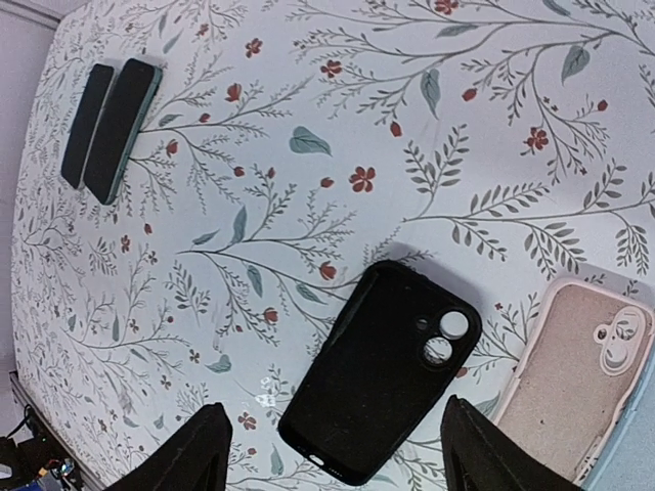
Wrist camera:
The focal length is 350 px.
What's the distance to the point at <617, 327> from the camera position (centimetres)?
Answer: 15.0
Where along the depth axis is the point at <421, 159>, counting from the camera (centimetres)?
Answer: 19.5
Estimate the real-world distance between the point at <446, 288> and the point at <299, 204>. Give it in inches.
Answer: 4.2
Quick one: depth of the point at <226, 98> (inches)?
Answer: 9.7
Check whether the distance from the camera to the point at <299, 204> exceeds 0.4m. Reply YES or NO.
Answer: NO.
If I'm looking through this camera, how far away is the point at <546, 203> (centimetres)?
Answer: 16.8
